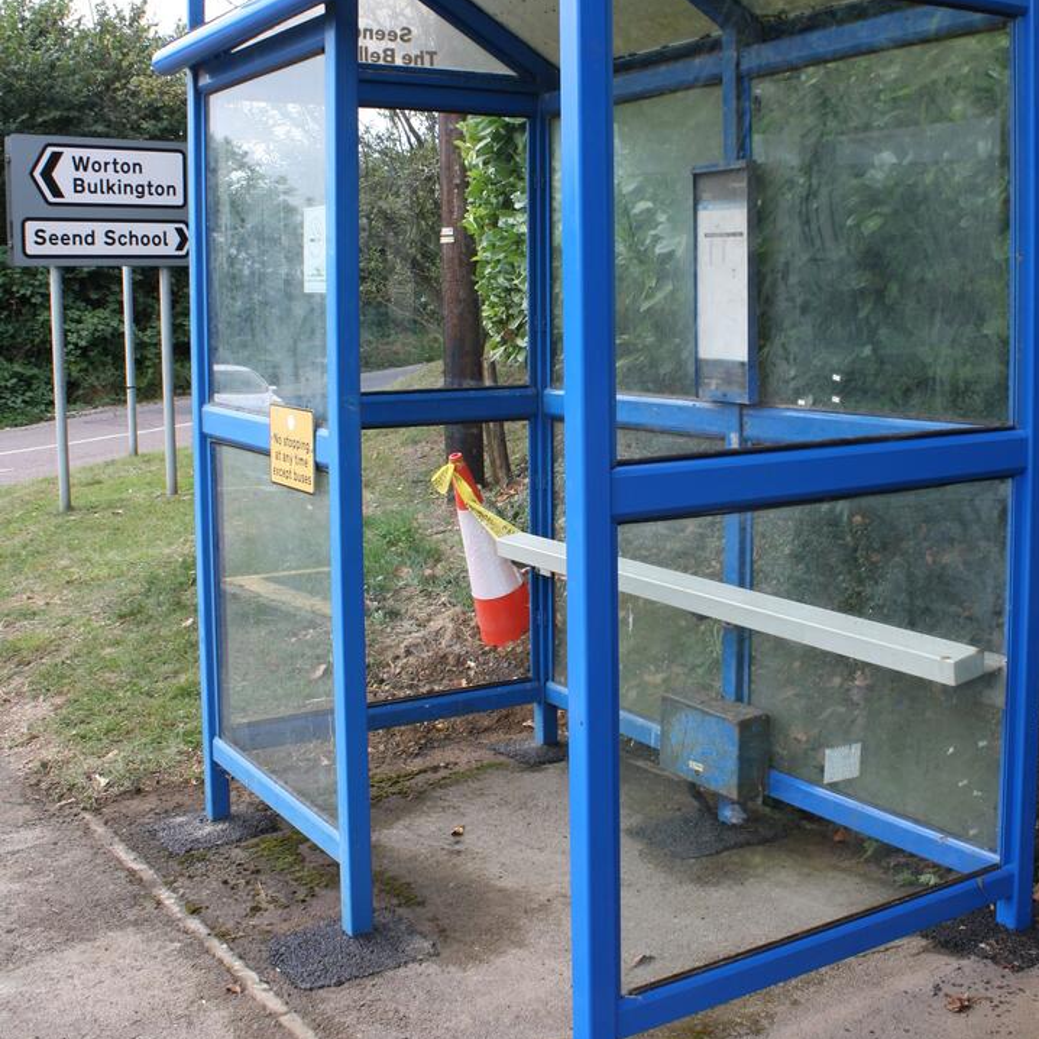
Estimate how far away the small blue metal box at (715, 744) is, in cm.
378.5
